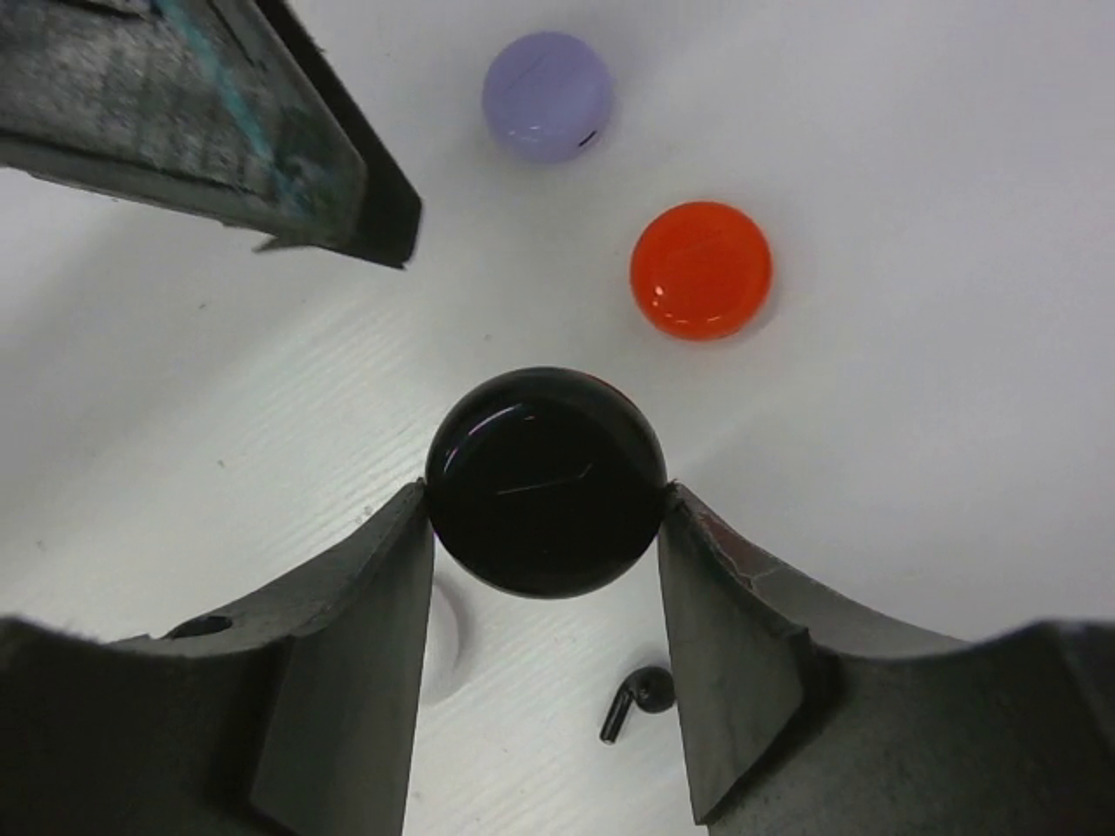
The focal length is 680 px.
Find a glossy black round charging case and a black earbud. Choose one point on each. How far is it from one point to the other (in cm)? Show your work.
Glossy black round charging case: at (546, 457), depth ≈ 12.8 cm
Black earbud: at (636, 701), depth ≈ 22.7 cm
Offset in the image plane ≈ 9.2 cm
Depth offset = 22.7 − 12.8 = 9.9 cm
Total distance = √(offset in the image plane² + depth offset²) = √(9.2² + 9.9²) = 13.5 cm
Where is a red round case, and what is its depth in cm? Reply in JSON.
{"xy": [702, 270], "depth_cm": 23.0}
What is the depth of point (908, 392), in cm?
23.2
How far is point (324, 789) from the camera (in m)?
0.073
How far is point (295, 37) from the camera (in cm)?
12.2
